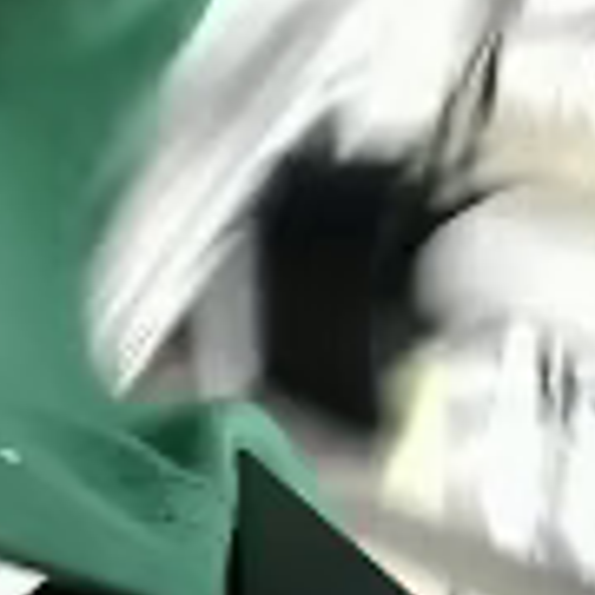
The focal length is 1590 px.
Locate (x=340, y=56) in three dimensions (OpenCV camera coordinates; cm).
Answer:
(2.1, -12.1, 79.5)

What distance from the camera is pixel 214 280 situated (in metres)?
0.67

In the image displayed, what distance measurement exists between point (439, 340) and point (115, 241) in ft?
0.53

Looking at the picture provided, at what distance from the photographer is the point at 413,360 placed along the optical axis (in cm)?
70.7

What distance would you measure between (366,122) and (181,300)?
0.29 m

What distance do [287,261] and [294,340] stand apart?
0.04m

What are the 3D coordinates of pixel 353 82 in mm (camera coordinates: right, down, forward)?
(30, -114, 843)

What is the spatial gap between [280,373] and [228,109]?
0.400 ft

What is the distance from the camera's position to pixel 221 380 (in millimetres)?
697

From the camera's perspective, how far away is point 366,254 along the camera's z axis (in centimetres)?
67.6

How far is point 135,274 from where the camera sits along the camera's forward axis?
616 mm

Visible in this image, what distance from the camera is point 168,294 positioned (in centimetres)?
62.2

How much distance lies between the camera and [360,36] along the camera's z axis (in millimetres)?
834

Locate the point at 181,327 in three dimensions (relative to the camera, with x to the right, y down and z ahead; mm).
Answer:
(-48, 12, 656)

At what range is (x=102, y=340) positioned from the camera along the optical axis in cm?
58.7

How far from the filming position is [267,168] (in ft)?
2.28
